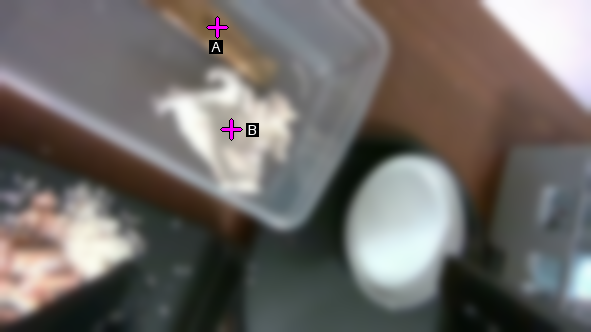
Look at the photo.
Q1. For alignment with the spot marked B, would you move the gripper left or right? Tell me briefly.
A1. The answer is left.

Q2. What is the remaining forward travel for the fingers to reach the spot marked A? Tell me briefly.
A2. The spot marked A: 0.23 metres.

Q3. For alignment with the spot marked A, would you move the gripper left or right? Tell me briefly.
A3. I'd say left.

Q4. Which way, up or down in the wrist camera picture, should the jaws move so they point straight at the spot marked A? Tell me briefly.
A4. Move up in the image.

